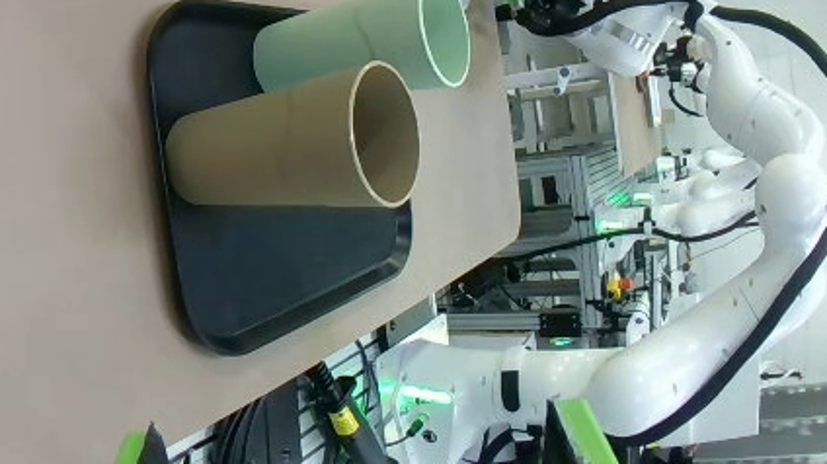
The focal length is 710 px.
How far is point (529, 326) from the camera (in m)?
2.449
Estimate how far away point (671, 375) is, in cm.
77.1
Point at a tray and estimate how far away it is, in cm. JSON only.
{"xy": [256, 270], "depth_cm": 54.8}
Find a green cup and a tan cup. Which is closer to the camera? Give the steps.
Green cup: at (408, 26), depth ≈ 47.7 cm
Tan cup: at (330, 139), depth ≈ 38.7 cm
Depths: 38.7 < 47.7
Closer to the camera: tan cup
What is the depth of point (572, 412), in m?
0.125
